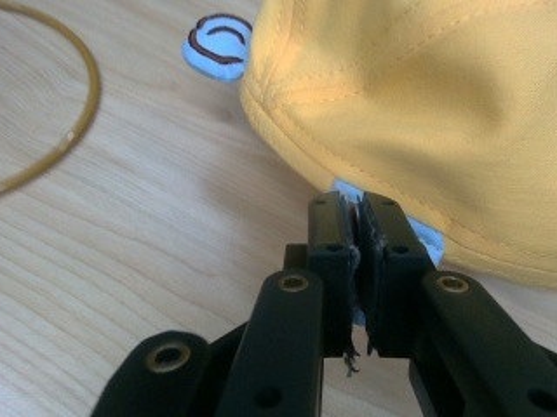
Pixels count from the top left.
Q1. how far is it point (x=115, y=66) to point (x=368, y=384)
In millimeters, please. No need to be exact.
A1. 246 mm

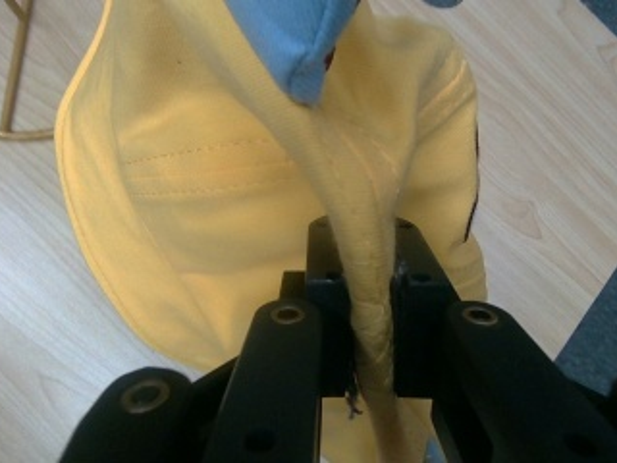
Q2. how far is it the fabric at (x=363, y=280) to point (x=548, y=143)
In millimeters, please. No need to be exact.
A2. 305 mm

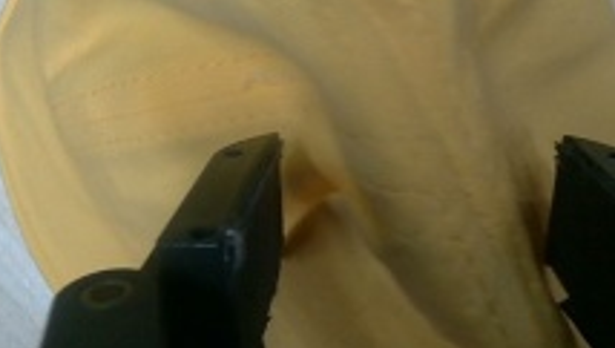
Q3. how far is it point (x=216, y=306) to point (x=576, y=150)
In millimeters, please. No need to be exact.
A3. 60 mm

